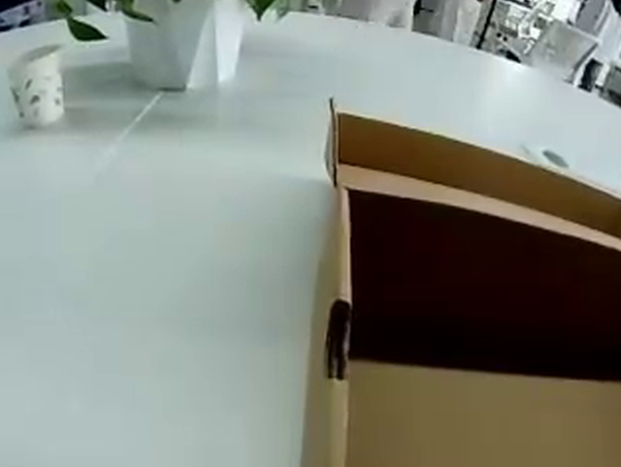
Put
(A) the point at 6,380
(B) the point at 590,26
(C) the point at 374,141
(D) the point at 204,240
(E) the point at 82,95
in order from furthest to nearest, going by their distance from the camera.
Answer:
1. (B) the point at 590,26
2. (E) the point at 82,95
3. (C) the point at 374,141
4. (D) the point at 204,240
5. (A) the point at 6,380

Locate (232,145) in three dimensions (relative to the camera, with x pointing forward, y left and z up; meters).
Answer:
(0.378, 0.072, 0.083)

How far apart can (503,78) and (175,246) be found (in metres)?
0.76

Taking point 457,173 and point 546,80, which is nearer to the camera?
point 457,173

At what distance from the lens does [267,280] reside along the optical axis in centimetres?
25.7

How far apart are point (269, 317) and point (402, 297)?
79 mm

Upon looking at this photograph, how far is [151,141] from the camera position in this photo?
37.5 centimetres

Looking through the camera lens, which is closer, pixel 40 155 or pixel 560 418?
pixel 560 418

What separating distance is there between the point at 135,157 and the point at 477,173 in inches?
11.52

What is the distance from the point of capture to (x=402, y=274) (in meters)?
0.19

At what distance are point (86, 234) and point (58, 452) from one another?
16.0cm

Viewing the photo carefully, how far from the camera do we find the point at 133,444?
0.550 ft

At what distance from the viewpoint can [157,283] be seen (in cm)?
24.5

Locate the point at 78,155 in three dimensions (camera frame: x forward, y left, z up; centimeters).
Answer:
(35.2, 22.0, 8.3)

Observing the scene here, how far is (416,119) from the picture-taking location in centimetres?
48.0

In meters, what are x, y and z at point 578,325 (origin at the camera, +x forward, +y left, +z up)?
(0.206, -0.158, -0.048)

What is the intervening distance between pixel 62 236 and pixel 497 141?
1.564 feet

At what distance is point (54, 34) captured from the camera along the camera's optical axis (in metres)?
0.75

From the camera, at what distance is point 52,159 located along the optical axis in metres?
0.35

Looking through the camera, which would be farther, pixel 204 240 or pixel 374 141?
pixel 374 141

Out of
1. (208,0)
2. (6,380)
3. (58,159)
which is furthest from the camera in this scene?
(208,0)

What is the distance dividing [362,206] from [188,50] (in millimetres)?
367

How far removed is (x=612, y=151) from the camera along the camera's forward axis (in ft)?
1.94
